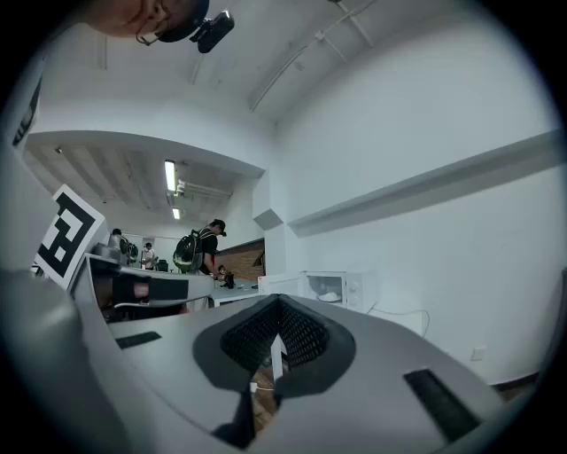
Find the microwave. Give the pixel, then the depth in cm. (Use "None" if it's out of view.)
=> (335, 286), 97.6 centimetres
